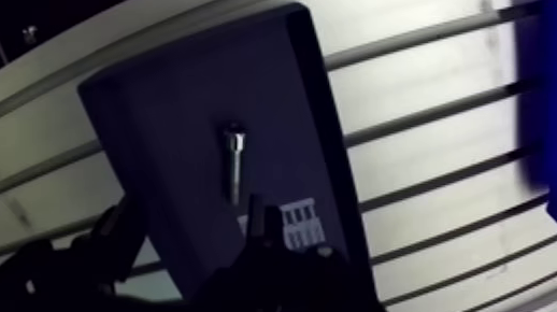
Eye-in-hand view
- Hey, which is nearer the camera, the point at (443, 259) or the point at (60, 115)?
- the point at (60, 115)
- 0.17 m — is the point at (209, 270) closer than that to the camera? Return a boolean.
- false
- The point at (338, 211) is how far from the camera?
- 0.263 m
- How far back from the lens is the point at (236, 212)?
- 0.259 m
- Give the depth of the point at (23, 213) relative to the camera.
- 0.262 m
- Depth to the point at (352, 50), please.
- 0.232 m
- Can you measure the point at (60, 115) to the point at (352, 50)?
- 0.183 m
